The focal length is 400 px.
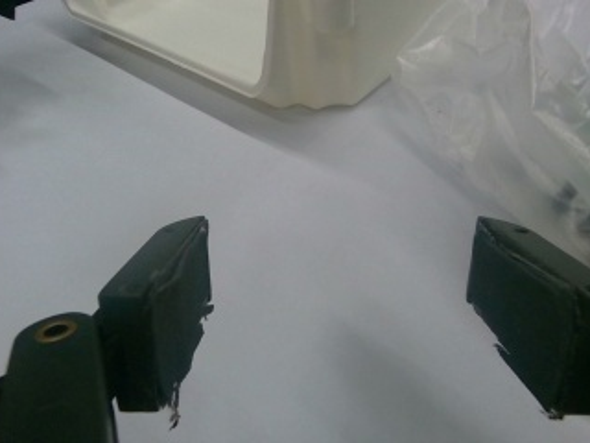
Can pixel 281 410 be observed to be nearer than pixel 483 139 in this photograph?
Yes

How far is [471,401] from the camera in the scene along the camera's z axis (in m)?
0.132

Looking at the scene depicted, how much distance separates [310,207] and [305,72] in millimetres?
74

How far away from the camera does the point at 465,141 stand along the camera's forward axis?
7.54 inches

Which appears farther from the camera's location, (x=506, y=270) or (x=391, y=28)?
(x=391, y=28)

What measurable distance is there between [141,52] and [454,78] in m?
0.231

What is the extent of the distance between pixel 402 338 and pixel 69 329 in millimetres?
115

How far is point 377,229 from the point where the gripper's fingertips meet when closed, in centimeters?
7.2

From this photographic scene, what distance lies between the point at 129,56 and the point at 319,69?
176mm

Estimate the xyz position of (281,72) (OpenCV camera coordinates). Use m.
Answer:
(-0.007, -0.079, 0.213)

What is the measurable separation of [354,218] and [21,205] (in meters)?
0.176

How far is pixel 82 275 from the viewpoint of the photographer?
183 mm

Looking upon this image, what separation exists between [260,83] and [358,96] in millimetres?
56

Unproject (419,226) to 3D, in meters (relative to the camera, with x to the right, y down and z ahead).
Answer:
(0.056, 0.002, 0.178)

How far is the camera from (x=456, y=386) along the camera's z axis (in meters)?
0.135

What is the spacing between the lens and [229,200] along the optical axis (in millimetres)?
202

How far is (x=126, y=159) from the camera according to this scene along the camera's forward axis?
0.758ft

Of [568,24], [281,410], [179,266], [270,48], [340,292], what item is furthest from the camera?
[568,24]

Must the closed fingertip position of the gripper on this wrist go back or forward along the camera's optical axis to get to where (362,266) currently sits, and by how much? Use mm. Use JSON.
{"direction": "forward", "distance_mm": 57}

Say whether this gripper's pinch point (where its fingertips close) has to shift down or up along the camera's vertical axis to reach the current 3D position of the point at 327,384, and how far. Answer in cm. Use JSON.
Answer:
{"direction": "down", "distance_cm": 5.1}

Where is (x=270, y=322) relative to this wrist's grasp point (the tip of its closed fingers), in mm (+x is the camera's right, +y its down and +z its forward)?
(-21, 33, 46)

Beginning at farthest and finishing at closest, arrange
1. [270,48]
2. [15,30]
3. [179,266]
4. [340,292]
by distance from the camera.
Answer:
[15,30] → [270,48] → [340,292] → [179,266]

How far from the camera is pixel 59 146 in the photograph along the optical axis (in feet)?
0.805

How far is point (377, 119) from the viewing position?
22.7cm

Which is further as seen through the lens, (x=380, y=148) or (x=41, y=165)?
(x=41, y=165)

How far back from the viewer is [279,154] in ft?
0.719

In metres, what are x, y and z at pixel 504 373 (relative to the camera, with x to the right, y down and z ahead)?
(0.072, 0.053, 0.136)
